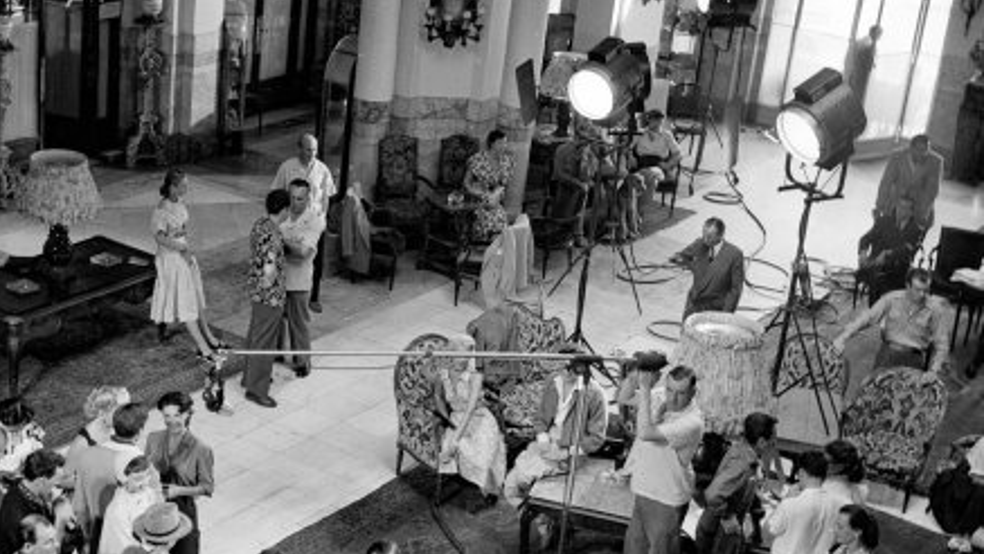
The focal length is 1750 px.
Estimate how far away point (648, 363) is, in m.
8.23
